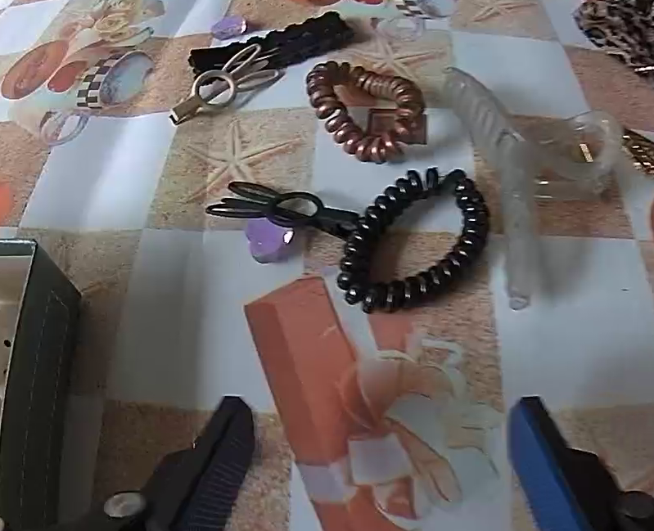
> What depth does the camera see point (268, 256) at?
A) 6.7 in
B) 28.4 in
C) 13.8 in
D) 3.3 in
A
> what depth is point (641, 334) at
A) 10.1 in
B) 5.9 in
B
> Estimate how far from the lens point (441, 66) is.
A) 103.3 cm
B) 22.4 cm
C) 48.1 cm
B
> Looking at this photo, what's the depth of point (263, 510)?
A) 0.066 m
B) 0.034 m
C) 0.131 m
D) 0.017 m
C
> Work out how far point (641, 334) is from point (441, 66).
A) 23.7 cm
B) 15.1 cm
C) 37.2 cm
B
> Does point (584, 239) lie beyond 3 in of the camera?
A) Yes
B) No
A
